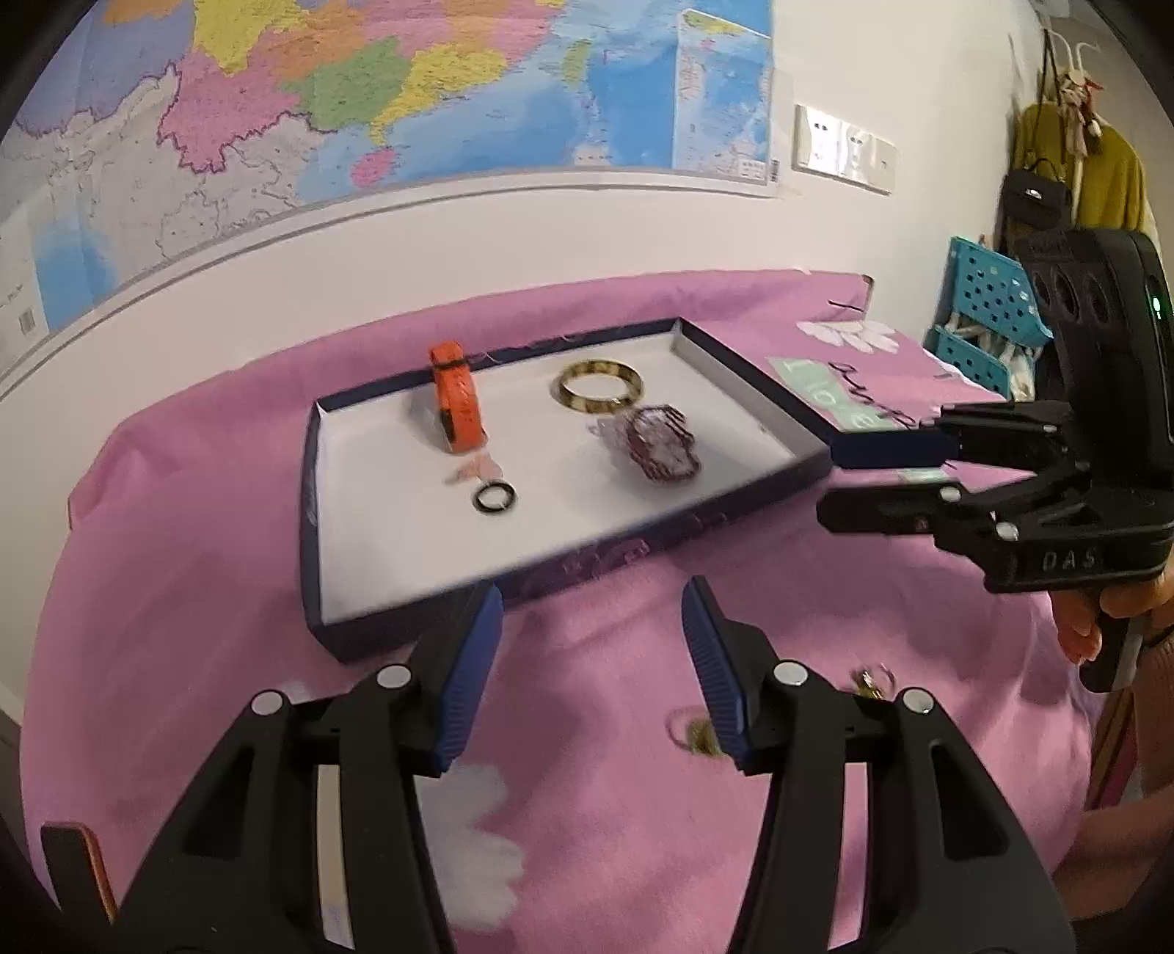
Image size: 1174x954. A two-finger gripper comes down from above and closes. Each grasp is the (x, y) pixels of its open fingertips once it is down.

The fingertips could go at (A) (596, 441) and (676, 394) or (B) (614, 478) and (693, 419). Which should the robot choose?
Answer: B

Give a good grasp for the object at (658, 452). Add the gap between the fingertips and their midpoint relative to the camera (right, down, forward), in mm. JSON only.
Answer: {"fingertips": [[608, 470], [699, 424]], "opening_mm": 77, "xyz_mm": [41, -18, 272]}

